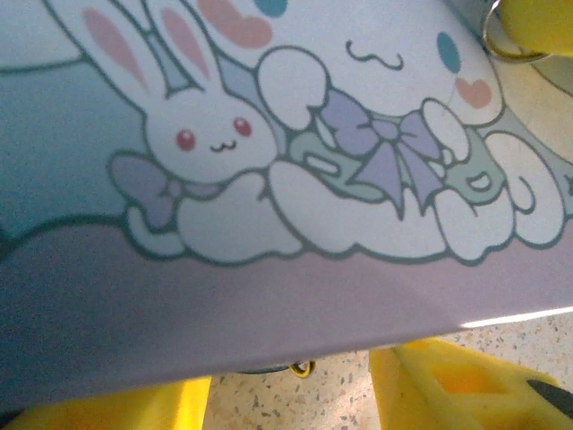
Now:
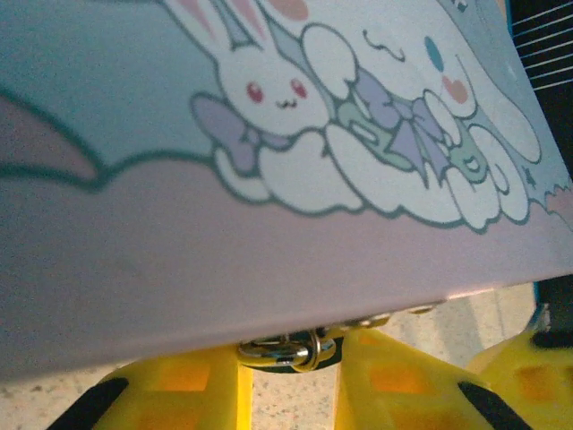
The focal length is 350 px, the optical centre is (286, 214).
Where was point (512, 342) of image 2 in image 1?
out of view
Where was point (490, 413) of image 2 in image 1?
on the gripper
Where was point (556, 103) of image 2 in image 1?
out of view
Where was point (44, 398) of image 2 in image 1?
out of view
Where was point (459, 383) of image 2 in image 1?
on the gripper
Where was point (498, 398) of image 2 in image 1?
on the gripper
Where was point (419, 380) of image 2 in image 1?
on the gripper
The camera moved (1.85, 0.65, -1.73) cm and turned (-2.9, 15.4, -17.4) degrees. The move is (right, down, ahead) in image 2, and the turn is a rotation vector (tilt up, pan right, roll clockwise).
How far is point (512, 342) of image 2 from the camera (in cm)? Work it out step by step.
Same point in image 1: out of view, so can't triangulate
Depth ≈ 11.4 cm
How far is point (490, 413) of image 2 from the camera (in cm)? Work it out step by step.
Same point in image 1: it moves with the camera, so can't triangulate
Depth ≈ 5.4 cm
